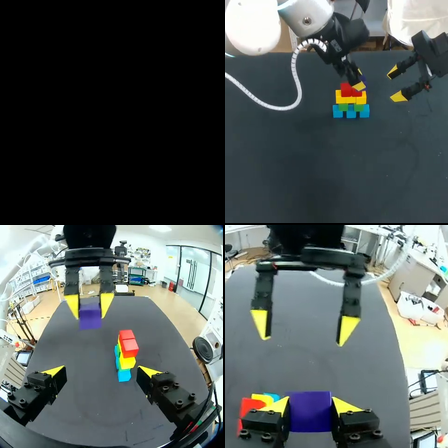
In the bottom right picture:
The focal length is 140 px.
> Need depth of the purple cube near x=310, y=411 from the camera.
9.3 cm
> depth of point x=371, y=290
56.5 cm
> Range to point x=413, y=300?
170.9 cm
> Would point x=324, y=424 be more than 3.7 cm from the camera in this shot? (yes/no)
yes
